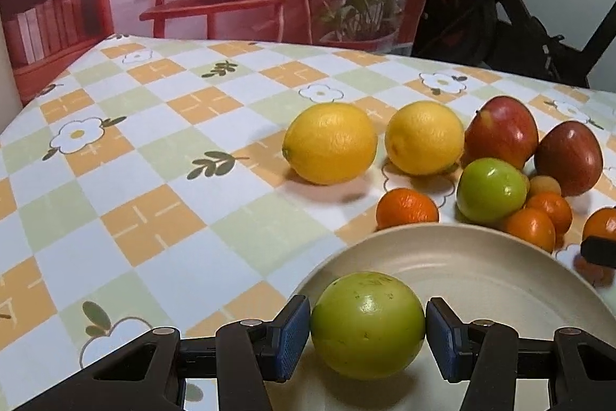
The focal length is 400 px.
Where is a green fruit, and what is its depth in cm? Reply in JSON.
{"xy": [366, 318], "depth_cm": 13.9}
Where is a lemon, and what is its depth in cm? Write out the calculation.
Position in the image: (330, 143)
Edge pixels: (283, 143), (377, 143)
Size in the image = 377 - 283 = 94 px
Real size ~ 6.2 cm
Distance = focal length * real size / size in the image = 400 * 6.2 / 94 = 26.4 cm
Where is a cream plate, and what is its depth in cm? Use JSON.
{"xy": [487, 273], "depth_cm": 23.1}
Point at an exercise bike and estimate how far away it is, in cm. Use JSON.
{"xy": [460, 27], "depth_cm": 128.5}
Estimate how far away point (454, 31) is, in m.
1.307
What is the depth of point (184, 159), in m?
0.277
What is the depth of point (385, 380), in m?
0.177
